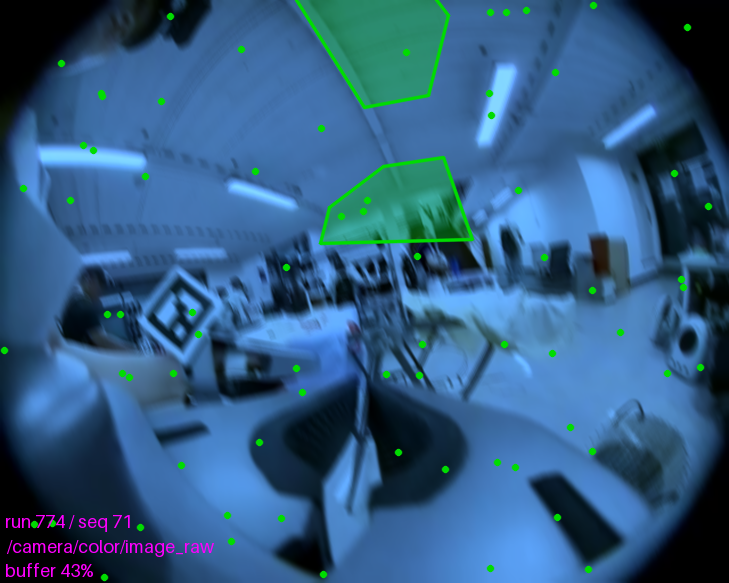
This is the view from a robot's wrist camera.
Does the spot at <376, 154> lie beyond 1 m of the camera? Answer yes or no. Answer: Yes.
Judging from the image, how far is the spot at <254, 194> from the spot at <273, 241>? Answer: Around 2.85 m.
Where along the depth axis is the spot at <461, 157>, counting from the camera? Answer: Around 2.43 m.
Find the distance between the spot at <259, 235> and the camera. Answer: Around 4.00 m.
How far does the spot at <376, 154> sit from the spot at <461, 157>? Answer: Around 1.66 m.
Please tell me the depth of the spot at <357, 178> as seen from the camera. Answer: Around 2.76 m.
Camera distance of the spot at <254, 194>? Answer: Around 1.87 m.
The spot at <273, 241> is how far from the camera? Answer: Around 4.46 m.
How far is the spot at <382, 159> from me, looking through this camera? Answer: Around 2.36 m.
